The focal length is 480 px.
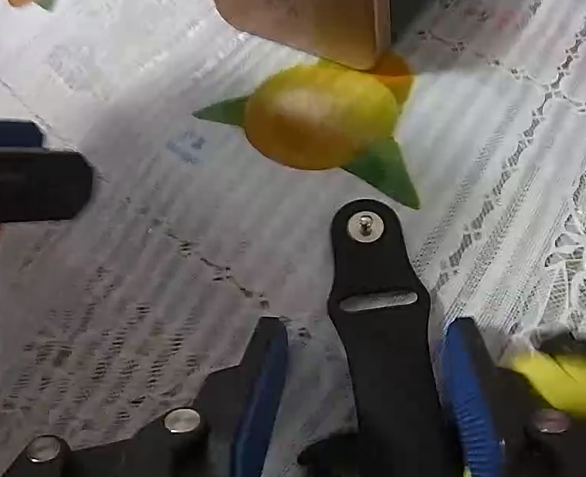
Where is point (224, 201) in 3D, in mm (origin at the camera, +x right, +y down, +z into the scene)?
(-22, -12, 154)

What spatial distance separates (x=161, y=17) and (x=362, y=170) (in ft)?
0.438

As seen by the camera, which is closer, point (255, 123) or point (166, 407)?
point (166, 407)

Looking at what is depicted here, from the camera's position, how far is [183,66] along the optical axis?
18.7 cm

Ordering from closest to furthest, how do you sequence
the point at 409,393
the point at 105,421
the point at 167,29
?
the point at 409,393 → the point at 105,421 → the point at 167,29

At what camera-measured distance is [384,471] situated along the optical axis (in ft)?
0.340

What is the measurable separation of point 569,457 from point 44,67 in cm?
25.8

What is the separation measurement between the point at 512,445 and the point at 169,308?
0.348ft

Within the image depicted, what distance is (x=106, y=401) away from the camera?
0.439ft

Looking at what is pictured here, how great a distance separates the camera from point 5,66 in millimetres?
221

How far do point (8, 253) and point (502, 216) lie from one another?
0.587 ft

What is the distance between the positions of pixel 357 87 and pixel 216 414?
0.408 feet

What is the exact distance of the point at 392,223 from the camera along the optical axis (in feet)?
0.455

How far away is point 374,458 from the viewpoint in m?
0.107

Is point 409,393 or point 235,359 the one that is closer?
point 409,393

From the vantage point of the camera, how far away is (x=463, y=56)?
6.40 inches

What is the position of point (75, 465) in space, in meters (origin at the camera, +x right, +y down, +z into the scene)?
(-0.040, 0.040, 0.071)

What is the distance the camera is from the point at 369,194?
0.476ft

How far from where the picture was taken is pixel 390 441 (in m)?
0.106

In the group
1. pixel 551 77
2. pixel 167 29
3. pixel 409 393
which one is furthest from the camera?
pixel 167 29

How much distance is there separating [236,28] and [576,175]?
0.148 metres

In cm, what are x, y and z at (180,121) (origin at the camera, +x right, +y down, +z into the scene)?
(-4.3, -4.3, 17.3)

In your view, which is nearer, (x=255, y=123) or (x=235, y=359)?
(x=235, y=359)
